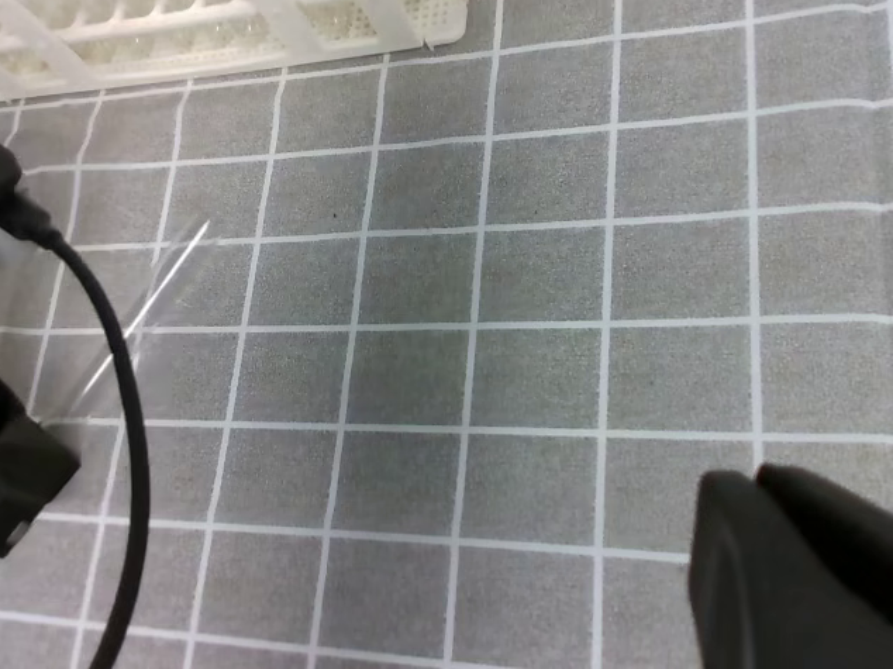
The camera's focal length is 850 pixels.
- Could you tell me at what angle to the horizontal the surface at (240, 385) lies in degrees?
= 0
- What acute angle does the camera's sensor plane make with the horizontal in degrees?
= 26
